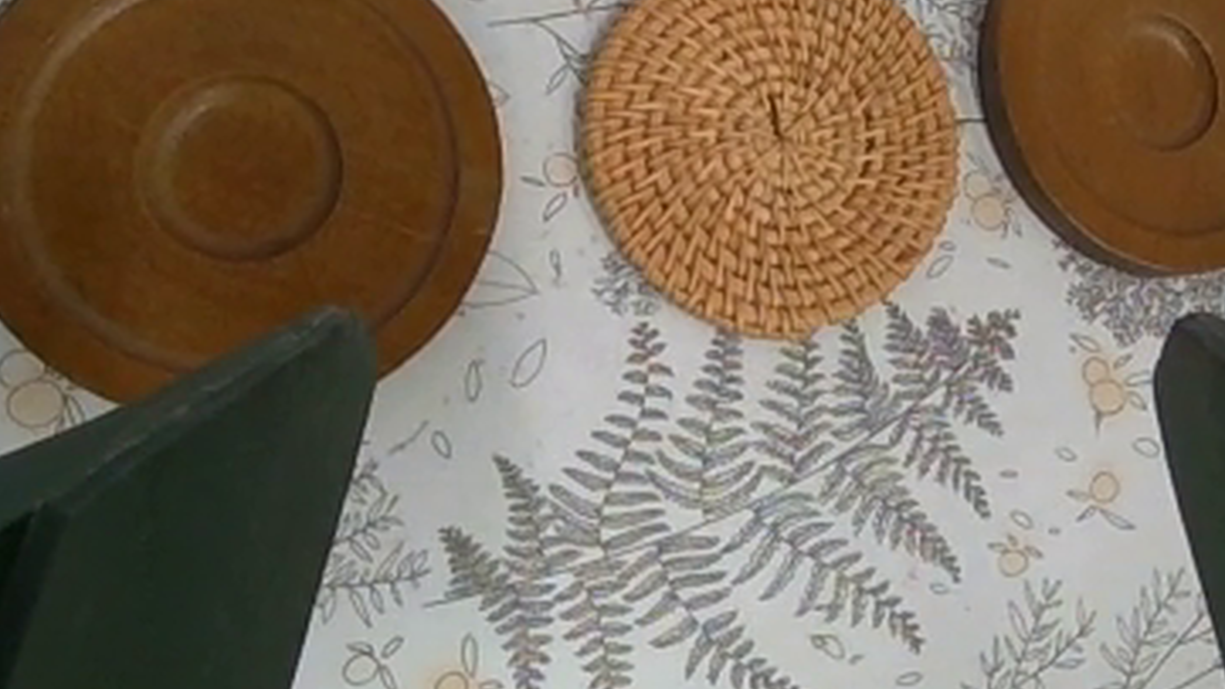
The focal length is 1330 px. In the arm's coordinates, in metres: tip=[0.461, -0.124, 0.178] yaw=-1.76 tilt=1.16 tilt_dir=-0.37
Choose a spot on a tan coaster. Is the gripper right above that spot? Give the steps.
Tan coaster: at (765, 106)
Going straight down, the gripper lands at: (489, 421)
Gap right in the picture ≈ 0.061 m
Gap up in the picture ≈ 0.078 m
Picture right, in the arm's axes = (cos(yaw), sin(yaw)) = (cos(-1.76), sin(-1.76)) = (-0.188, -0.982)
Picture up, in the arm's axes = (-sin(yaw), cos(yaw)) = (0.982, -0.188)
Move = gap right * picture right + gap up * picture up = 0.061 * (-0.188, -0.982) + 0.078 * (0.982, -0.188) = (0.065, -0.075) m
Target = tip + move = (0.461, -0.124) + (0.065, -0.075) = (0.526, -0.199) m
Distance to move = sqrt(0.065^2 + (-0.075)^2) = 0.099 m
Lined up (within 0.02 m)? 0.099 >= 0.02, so no
